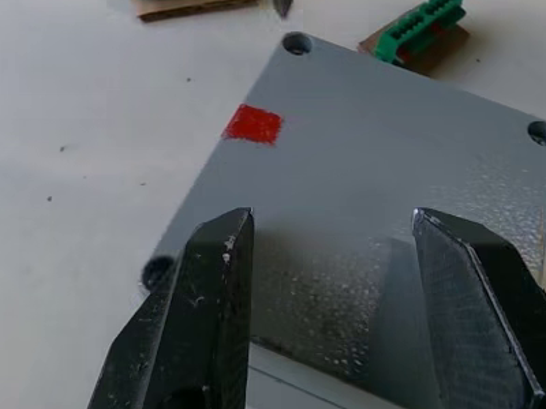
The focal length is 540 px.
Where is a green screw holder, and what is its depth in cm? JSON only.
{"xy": [422, 26], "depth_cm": 20.3}
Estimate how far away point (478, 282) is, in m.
0.071
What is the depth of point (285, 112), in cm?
12.3
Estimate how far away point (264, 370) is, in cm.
10.4
